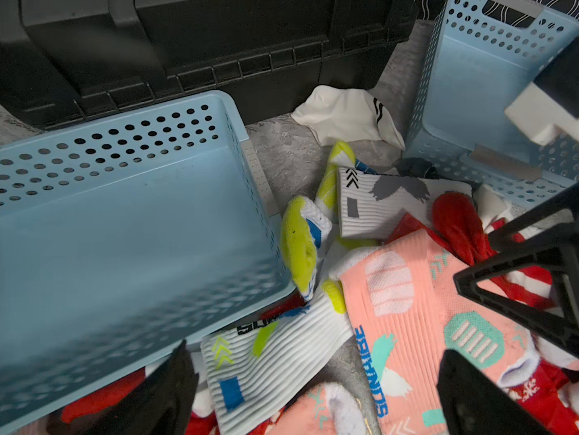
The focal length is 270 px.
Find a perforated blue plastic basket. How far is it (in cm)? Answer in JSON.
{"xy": [104, 235], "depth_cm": 30.0}
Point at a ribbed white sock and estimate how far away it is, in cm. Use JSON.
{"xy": [272, 362], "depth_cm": 23.5}
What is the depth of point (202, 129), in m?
0.31
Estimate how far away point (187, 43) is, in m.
0.23
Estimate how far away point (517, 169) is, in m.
0.31
